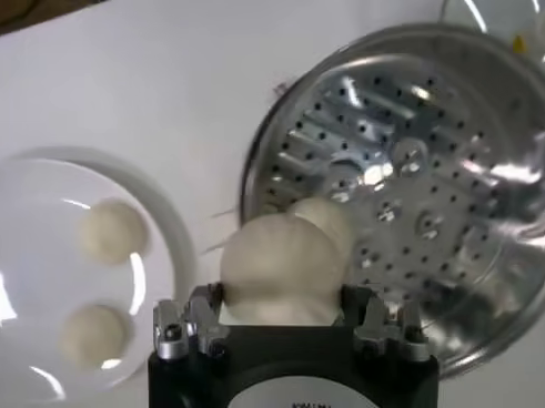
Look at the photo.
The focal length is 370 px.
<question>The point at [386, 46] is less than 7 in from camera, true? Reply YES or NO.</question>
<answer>NO</answer>
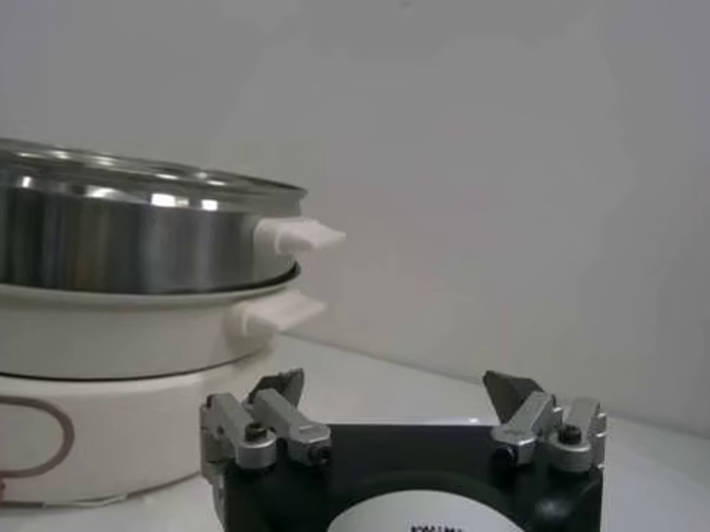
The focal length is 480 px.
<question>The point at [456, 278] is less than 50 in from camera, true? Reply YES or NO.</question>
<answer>YES</answer>
